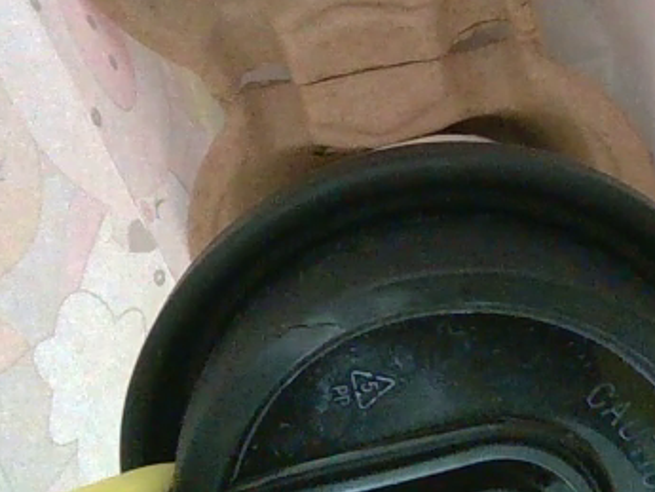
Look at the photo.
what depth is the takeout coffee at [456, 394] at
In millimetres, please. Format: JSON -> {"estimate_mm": 78}
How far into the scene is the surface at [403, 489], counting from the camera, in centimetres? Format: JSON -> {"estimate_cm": 8.1}
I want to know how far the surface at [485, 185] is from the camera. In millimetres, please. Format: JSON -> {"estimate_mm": 84}
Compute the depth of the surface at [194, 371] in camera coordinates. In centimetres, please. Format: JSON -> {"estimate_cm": 9.7}
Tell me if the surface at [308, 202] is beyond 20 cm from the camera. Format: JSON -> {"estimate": false}
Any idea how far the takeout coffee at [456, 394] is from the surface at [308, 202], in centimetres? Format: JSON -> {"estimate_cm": 2.8}
